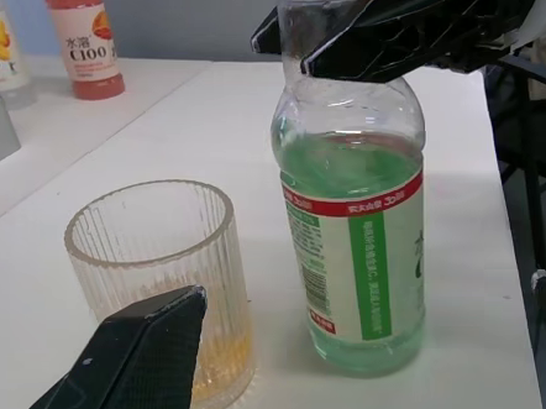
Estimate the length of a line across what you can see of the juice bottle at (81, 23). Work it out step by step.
Actual size ≈ 5.9 cm
Edges: (57, 31), (107, 16)
Apparent size = √((107 - 57)² + (31 - 16)²) = 52 px
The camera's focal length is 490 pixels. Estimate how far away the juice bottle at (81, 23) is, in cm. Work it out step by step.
Distance = focal length · actual size / apparent size = 490 · 5.9 / 52 = 55.6 cm
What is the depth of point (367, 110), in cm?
17.7
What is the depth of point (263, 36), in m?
0.199
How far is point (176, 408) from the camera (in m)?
0.082
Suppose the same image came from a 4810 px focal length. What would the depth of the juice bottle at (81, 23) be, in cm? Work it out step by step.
Distance = focal length · actual size / apparent size = 4810 · 5.9 / 52 = 545.8 cm
